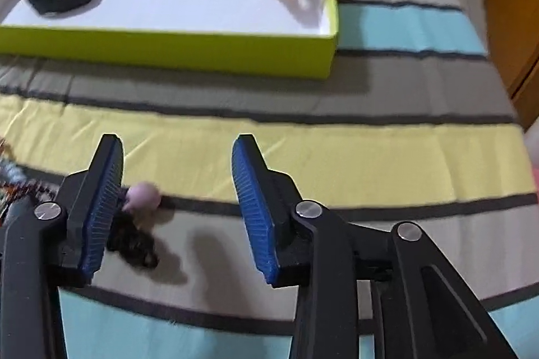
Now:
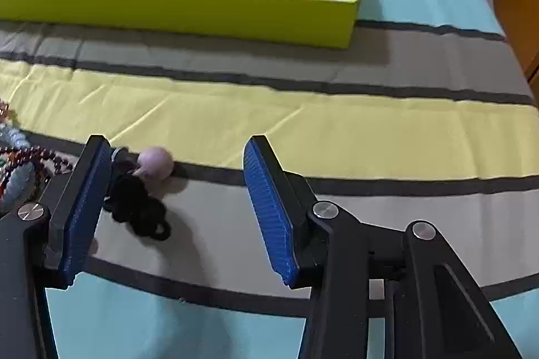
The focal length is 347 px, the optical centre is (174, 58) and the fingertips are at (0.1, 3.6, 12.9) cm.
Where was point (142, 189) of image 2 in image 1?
[131, 223]
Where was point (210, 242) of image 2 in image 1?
[197, 268]
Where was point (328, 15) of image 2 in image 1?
[308, 49]
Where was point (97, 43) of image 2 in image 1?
[87, 79]
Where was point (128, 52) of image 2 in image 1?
[117, 88]
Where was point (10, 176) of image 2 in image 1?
[9, 210]
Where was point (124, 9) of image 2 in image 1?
[112, 45]
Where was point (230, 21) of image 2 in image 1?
[213, 57]
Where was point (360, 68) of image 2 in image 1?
[341, 98]
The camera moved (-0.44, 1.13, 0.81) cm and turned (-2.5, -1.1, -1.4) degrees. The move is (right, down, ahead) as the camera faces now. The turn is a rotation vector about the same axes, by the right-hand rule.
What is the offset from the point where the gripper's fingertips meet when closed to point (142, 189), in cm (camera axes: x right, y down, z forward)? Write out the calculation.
In image 1: (131, 223)
Lens distortion: too large to triangulate
Depth ≈ 12.3 cm
Right of the camera ≈ -1.2 cm
Down from the camera ≈ 4.9 cm
Offset = (right, down, depth) − fingertips = (-1.2, 4.9, 12.3) − (0.1, 3.6, 12.9) = (-1.3, 1.3, -0.6) cm
Between the fingers? maybe
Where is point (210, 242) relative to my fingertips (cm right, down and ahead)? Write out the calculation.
In image 1: (197, 268)
Lens distortion: too large to triangulate
Depth ≈ 12.1 cm
Right of the camera ≈ 1.4 cm
Down from the camera ≈ 7.2 cm
Offset = (right, down, depth) − fingertips = (1.4, 7.2, 12.1) − (0.1, 3.6, 12.9) = (1.3, 3.6, -0.8) cm
Between the fingers? no
